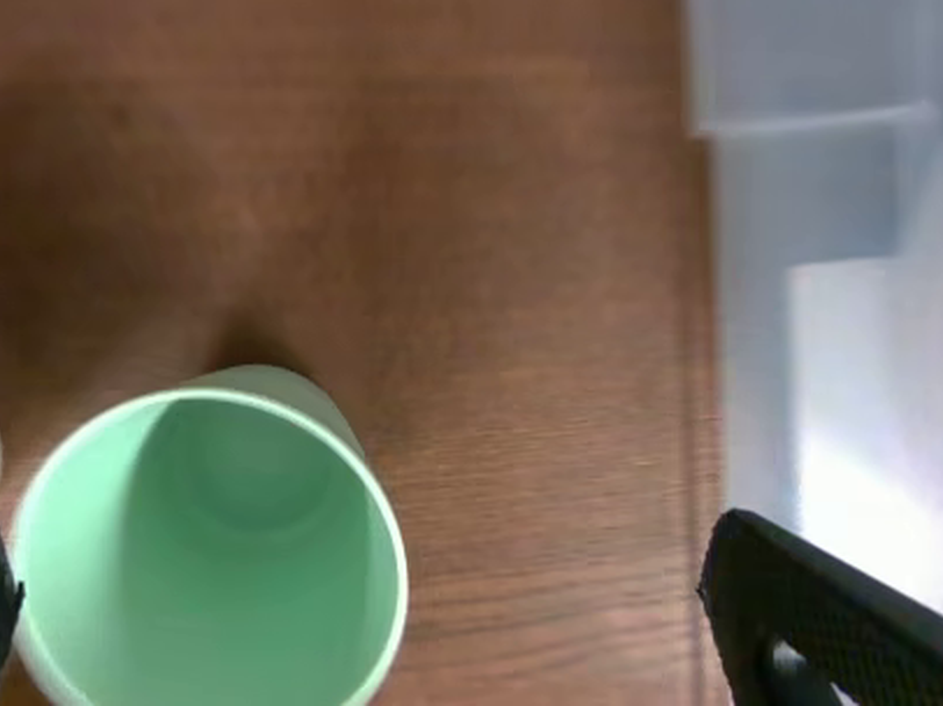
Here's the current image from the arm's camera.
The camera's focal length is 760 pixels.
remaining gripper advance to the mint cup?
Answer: Looks like 9.0 cm.
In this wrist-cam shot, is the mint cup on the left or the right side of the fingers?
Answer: I'm going with left.
